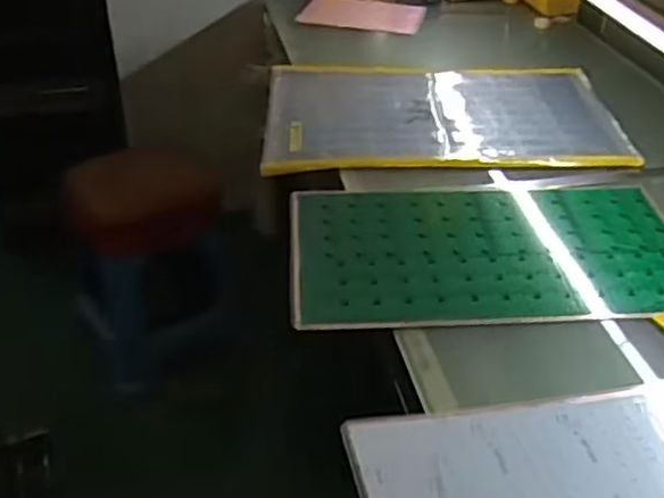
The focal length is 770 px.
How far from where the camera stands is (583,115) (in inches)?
53.22

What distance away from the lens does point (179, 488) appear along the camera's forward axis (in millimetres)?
1761

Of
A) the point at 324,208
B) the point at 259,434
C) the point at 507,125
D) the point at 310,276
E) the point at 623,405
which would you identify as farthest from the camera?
the point at 259,434

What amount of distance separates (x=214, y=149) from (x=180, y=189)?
0.125 m

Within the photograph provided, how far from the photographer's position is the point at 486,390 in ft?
3.109

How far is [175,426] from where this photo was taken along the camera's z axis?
1.780 metres

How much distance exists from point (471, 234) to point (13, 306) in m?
0.920

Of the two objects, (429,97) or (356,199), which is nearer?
(356,199)

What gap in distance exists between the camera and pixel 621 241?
1085 millimetres

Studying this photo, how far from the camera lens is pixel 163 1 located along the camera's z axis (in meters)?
1.984

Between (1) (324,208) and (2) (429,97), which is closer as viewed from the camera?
(1) (324,208)

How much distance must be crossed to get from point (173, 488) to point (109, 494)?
13.9cm

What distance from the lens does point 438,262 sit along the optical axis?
3.540 feet

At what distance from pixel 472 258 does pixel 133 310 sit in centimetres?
98.5

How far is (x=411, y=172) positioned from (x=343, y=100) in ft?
0.692

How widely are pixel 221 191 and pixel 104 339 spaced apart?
0.432 metres

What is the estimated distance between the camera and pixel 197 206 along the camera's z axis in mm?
1783

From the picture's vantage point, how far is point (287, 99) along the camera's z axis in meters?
1.445

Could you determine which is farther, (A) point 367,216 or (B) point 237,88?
(B) point 237,88

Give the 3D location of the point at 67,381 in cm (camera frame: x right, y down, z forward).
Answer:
(-60.1, 30.2, 179.0)

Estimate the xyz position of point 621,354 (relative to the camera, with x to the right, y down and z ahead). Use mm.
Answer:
(503, 183, 1314)

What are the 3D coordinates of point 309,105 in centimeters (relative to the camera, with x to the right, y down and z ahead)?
(-4.1, -26.9, 144.6)

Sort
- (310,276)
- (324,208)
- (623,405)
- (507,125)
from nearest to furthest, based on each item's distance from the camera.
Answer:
(623,405) → (310,276) → (324,208) → (507,125)
